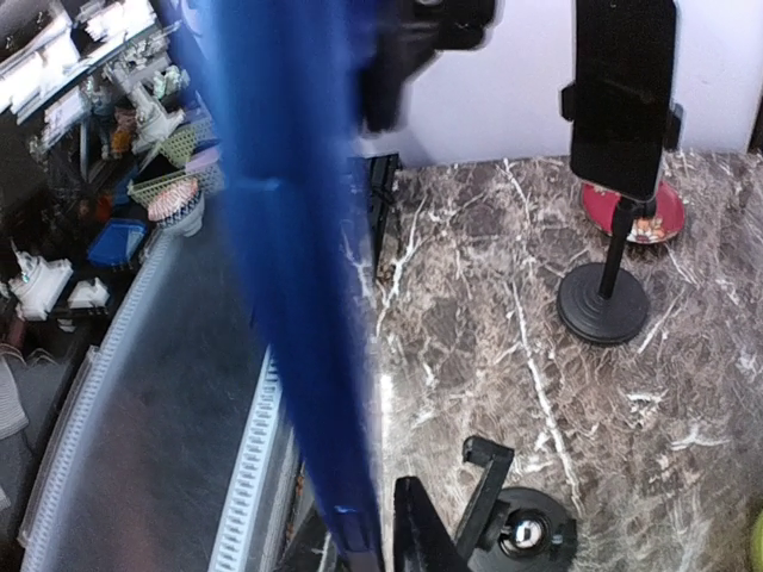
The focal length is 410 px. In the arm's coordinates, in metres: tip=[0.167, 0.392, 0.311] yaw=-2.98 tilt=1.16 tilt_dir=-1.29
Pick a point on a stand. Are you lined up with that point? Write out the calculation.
Stand: at (602, 303)
Spot straight below the gripper: (456, 548)
Error right in the image ≈ 0.193 m
Error up in the image ≈ 0.228 m
Image right, in the arm's axes = (cos(yaw), sin(yaw)) = (cos(-2.98), sin(-2.98)) = (-0.987, -0.161)
Image up, in the arm's axes = (-sin(yaw), cos(yaw)) = (0.161, -0.987)
Move = error right * image right + error up * image up = 0.193 * (-0.987, -0.161) + 0.228 * (0.161, -0.987) = (-0.154, -0.256) m
New position = tip + move = (0.167, 0.392) + (-0.154, -0.256) = (0.013, 0.136) m
Distance to move = sqrt((-0.154)^2 + (-0.256)^2) = 0.299 m
Lined up (within 0.02 m)? 0.299 >= 0.02, so no
